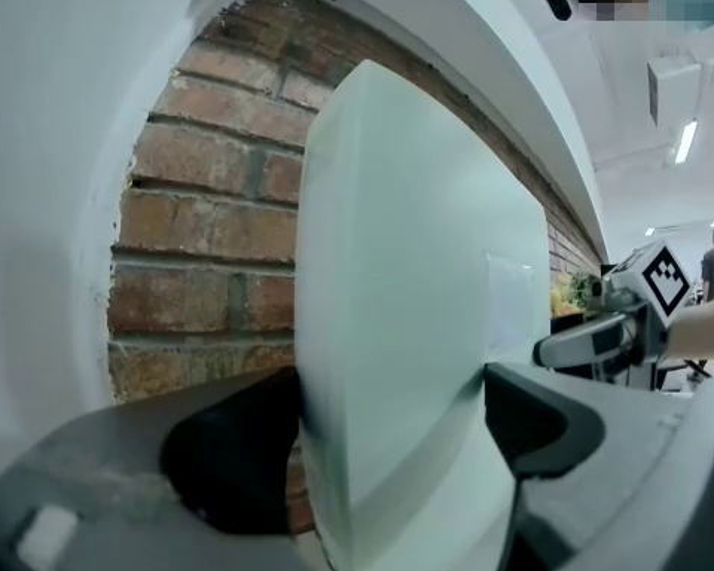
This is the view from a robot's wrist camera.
From the camera's point of view, is the point at column 451, row 252 or the point at column 558, row 360 farther away? Answer: point at column 558, row 360
How far does the camera sit from the point at column 347, row 275 (millimetres)? Answer: 62
Work out how far the folder located at column 403, row 359 is from the camera's viewpoint. (Unit: millimetres) Answer: 71
Ranking the point at column 366, row 371 and the point at column 564, row 213 by distance from the camera, which comes out farther? Answer: point at column 564, row 213
